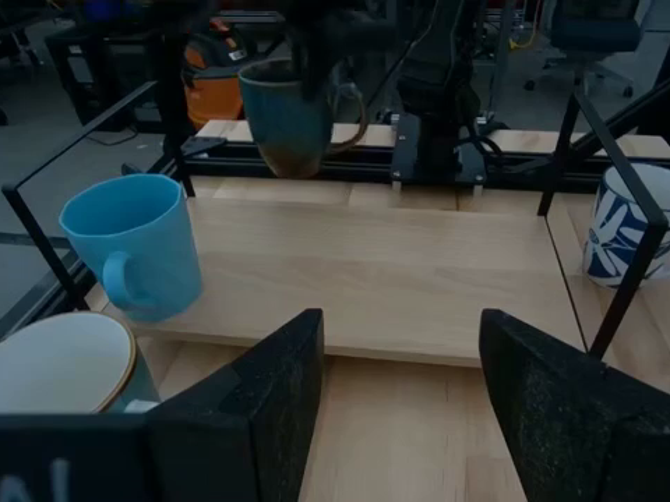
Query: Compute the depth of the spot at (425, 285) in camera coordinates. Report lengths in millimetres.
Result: 403
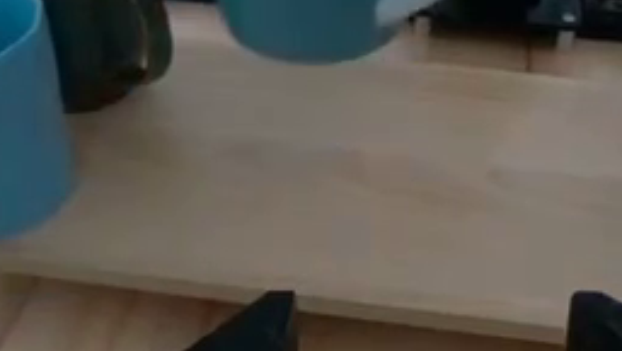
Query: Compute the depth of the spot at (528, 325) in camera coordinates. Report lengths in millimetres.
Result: 340
